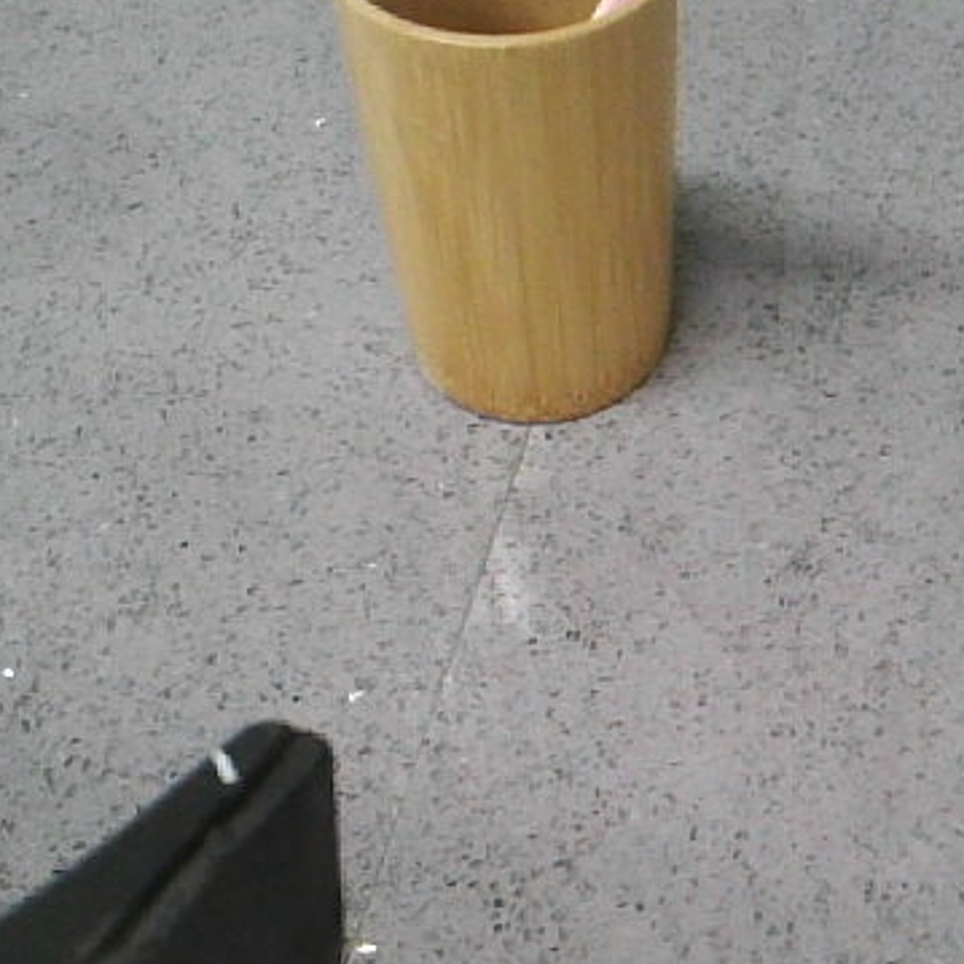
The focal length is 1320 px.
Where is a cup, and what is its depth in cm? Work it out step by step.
Pixel: (519, 114)
Edges: (370, 168), (674, 98)
Size in pixels = sqrt((674 - 370)^2 + (168 - 98)^2) = 312 px
True size: about 7.7 cm
Depth = focal length * true size / size in pixels = 1320 * 7.7 / 312 = 32.6 cm
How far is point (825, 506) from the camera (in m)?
0.366
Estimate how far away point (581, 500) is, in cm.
36.8
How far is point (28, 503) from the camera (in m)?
0.368
